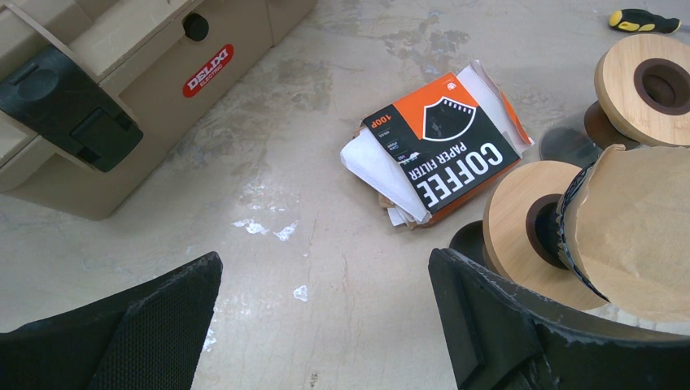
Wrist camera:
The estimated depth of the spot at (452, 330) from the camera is 12.1cm.
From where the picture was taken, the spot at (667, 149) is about 19.5cm away.
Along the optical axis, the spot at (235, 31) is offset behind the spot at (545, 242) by 11.5cm.
